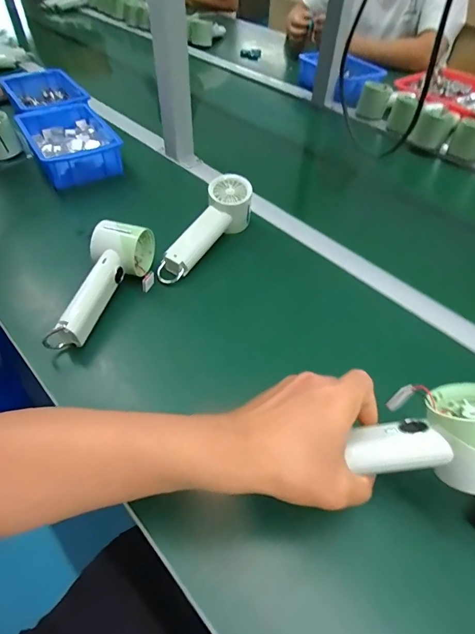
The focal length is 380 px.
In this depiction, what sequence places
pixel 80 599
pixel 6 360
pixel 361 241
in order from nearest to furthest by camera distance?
pixel 80 599 < pixel 6 360 < pixel 361 241

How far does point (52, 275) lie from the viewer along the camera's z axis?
0.73 metres

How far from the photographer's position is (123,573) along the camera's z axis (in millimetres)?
486

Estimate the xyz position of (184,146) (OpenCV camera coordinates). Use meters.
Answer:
(-0.100, -0.321, 0.720)

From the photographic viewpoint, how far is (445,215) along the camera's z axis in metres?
0.87

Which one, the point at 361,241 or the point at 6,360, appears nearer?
the point at 6,360

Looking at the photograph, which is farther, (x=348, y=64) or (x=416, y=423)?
(x=348, y=64)

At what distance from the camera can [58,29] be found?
160.8 centimetres

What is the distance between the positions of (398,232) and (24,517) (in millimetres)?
985

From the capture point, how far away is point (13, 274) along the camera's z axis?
70.7 cm

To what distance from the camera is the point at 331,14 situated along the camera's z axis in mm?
800

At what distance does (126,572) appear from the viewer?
48.6cm

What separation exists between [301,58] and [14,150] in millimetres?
747

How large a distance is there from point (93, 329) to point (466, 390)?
0.39 meters

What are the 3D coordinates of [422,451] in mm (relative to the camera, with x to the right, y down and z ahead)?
(138, 101, 286)

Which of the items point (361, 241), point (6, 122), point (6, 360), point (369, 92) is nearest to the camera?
point (6, 122)

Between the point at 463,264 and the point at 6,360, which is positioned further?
the point at 6,360

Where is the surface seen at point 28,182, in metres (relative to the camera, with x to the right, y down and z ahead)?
(-0.381, -0.244, 0.697)

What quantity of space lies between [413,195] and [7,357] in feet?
3.52

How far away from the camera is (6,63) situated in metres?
0.99

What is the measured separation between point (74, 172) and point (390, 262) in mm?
797

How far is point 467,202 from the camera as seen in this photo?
0.82 metres

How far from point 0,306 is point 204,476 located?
0.63 metres
